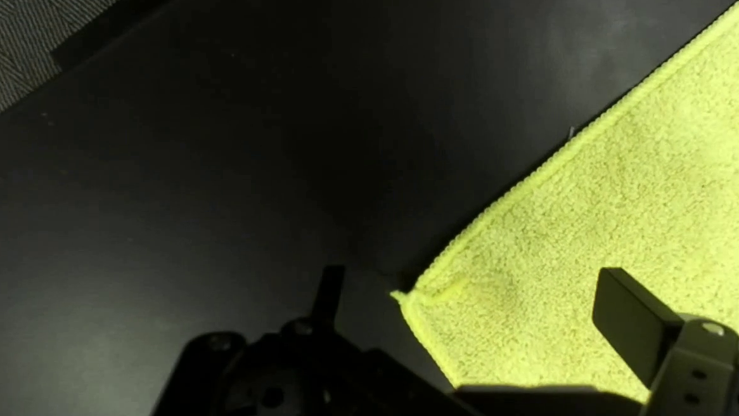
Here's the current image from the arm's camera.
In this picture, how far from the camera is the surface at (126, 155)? About 170 millimetres
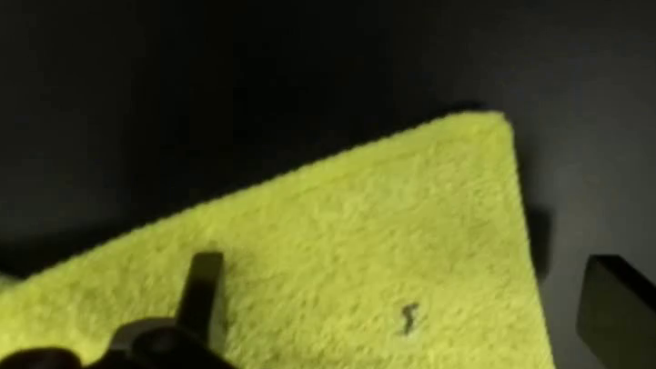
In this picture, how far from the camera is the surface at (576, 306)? About 184 millimetres
